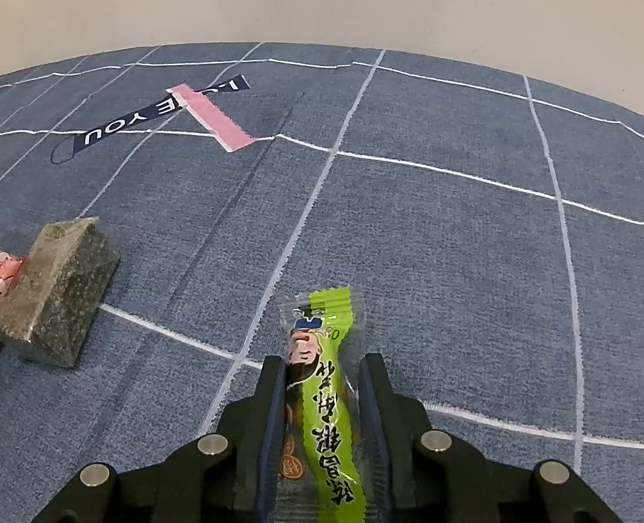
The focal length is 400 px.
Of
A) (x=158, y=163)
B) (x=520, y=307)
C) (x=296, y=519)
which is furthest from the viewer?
(x=158, y=163)

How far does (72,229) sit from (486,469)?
0.544 ft

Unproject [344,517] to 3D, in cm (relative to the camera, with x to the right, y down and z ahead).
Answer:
(0.6, 6.8, 8.9)

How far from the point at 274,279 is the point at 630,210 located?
0.204 m

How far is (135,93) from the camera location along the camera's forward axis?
28.9 cm

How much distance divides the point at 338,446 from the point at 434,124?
0.653ft

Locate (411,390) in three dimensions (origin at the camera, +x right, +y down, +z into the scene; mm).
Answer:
(30, 43, 123)

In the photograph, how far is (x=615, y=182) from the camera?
7.58 inches

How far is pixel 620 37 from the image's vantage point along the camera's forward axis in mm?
221

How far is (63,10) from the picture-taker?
14.18 inches

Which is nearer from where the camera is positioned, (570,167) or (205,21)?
(570,167)

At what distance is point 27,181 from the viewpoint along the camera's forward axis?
8.68 inches

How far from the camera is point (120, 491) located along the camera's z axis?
6.2 centimetres

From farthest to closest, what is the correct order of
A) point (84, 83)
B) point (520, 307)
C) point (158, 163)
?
point (84, 83) → point (158, 163) → point (520, 307)

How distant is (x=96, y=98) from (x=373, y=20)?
25.8cm

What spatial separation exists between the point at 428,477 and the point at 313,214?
0.427ft

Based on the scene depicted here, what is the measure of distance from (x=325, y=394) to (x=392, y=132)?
0.169 m

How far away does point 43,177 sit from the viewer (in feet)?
0.724

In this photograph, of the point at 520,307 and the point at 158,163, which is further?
the point at 158,163

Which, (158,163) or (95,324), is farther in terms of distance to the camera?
(158,163)

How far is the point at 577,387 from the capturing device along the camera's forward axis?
11.8 cm

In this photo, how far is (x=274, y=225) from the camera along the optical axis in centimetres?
17.5

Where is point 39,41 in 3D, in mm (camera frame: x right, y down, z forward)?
(-420, -330, 406)
